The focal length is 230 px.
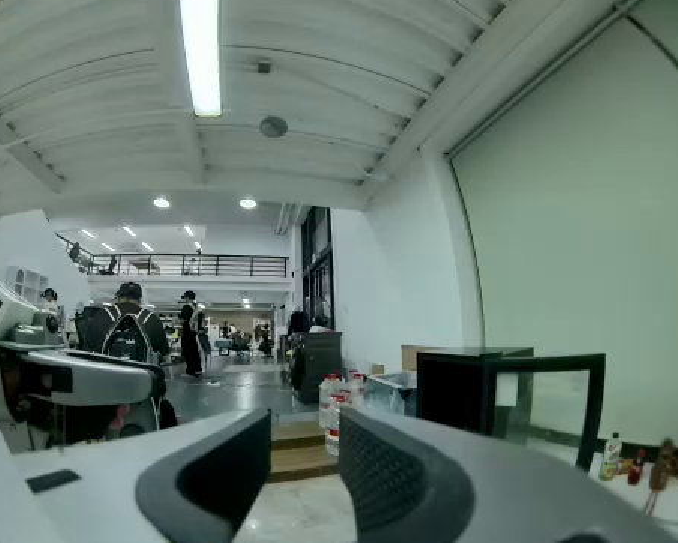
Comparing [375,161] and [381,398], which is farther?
[375,161]

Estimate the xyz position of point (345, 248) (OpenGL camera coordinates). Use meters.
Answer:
(0.104, 0.350, -3.396)

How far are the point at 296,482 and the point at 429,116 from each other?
9.832ft

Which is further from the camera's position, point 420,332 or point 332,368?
point 332,368

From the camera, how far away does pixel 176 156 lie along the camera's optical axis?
1796mm

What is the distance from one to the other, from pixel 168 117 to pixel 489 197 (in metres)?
2.535

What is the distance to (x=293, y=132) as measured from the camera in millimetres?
1879

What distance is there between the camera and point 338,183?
2.710 metres

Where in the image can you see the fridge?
(468, 383)

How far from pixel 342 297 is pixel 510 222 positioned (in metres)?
2.423

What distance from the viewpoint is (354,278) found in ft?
10.084

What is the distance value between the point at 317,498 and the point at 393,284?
6.259ft

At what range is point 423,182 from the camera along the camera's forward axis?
191.5 cm

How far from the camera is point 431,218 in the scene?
1.823 meters

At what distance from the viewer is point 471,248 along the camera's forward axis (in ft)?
5.438

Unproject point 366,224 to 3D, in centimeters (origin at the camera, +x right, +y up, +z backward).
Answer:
(35.2, 59.4, -284.1)

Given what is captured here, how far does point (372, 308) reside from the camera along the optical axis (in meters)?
2.585
